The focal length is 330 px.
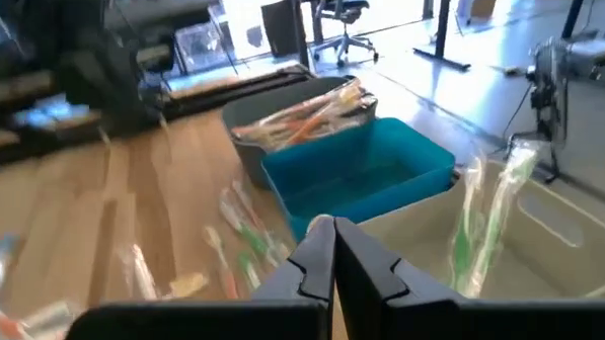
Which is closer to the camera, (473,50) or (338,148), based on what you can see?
(338,148)

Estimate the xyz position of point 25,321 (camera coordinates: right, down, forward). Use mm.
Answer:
(-249, 136, 295)

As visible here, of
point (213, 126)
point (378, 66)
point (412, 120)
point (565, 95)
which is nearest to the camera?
point (213, 126)

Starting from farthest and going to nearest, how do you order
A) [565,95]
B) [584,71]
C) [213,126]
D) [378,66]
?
[378,66] → [584,71] → [565,95] → [213,126]

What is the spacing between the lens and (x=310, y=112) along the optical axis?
0.469m

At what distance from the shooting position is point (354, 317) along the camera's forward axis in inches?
3.11

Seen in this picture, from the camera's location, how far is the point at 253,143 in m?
0.482

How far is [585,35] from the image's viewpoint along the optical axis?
2.679 metres

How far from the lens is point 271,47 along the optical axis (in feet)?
11.083

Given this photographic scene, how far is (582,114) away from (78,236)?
2.621 meters

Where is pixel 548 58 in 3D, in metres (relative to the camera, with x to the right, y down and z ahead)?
(1.171, -0.533, 1.535)

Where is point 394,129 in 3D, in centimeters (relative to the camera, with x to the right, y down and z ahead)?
(11.6, -5.2, 41.3)

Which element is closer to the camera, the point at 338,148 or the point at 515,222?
the point at 515,222

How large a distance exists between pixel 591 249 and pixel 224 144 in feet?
1.575

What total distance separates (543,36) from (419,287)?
13.592 feet

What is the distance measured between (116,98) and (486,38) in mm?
3904

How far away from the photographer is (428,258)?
0.309 meters

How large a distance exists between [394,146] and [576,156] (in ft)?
6.046

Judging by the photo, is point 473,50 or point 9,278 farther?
point 473,50

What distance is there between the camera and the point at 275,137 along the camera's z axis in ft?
1.580

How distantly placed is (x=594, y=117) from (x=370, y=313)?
263.3cm

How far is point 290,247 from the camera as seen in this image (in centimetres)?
34.5

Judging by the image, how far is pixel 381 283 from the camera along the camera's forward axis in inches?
2.47
